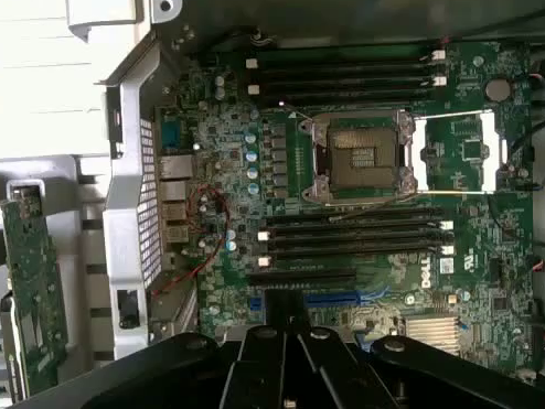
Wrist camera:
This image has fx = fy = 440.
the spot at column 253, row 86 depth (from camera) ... 13.1 inches
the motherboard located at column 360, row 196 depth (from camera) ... 14.2 inches
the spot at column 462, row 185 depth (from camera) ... 14.4 inches
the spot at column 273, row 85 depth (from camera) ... 13.6 inches
